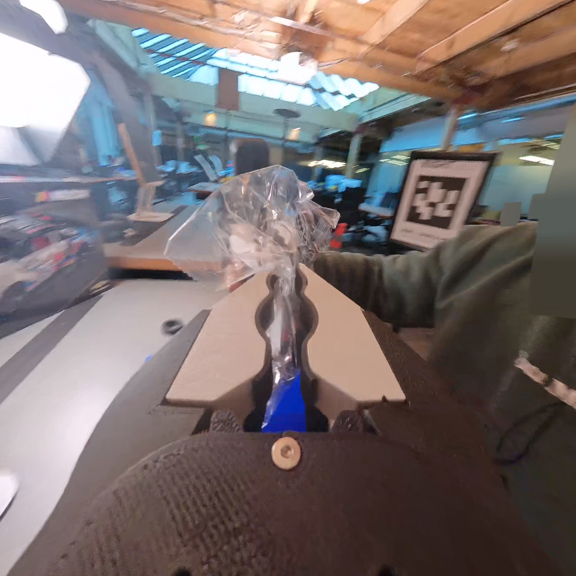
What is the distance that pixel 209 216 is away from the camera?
0.432ft

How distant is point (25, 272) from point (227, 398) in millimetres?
606

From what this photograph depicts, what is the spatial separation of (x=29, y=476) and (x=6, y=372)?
0.670 feet

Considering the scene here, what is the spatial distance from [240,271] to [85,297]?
62.9cm

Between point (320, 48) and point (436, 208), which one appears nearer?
point (436, 208)

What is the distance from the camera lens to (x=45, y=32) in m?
0.314

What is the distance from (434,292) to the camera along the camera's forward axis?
1.317 feet

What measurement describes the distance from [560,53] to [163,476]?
640.1cm

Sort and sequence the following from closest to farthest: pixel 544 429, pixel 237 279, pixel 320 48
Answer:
pixel 237 279
pixel 544 429
pixel 320 48

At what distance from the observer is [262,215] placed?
0.138m

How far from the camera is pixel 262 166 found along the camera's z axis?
290 millimetres

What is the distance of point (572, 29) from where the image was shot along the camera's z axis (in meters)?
3.353

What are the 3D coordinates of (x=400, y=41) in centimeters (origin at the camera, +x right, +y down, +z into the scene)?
(196.4, -432.6, 423.6)

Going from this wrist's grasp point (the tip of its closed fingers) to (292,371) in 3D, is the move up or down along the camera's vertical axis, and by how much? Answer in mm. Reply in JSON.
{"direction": "down", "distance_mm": 62}

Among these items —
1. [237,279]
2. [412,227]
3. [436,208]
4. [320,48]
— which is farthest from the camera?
[320,48]

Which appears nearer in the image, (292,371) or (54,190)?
(292,371)

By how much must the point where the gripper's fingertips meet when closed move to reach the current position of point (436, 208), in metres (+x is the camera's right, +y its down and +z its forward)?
(0.476, -0.238, 0.620)

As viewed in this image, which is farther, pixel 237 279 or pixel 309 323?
pixel 237 279

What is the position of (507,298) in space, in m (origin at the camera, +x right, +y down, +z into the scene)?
(0.273, 0.013, 0.300)

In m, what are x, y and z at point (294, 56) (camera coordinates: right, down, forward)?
(0.100, -3.567, 3.730)

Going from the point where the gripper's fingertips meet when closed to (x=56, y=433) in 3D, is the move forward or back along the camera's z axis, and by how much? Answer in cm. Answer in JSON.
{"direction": "forward", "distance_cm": 14.8}

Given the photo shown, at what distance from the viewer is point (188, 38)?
3.966 meters

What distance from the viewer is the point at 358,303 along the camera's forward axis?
1.407ft

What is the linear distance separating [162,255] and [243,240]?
687 mm

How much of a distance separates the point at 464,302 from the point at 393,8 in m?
5.238

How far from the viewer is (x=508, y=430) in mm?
256

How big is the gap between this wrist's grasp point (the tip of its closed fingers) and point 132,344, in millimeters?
440
